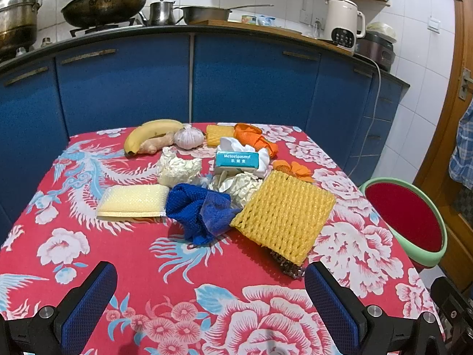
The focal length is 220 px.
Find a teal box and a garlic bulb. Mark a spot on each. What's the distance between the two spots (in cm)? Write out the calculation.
Teal box: pixel (227, 160), depth ≈ 24.8 cm
Garlic bulb: pixel (188, 137), depth ≈ 38.7 cm
Offset across the image ≈ 8.9 cm
Depth offset = 38.7 - 24.8 = 13.9 cm
Total distance = √(offset across the image² + depth offset²) = √(8.9² + 13.9²) = 16.5 cm
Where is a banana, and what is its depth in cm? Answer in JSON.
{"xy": [150, 129], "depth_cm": 41.4}
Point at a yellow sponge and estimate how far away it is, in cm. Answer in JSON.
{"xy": [285, 214], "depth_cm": 20.4}
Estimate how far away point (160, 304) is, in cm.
18.3
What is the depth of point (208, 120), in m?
0.675
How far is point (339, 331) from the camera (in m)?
0.066
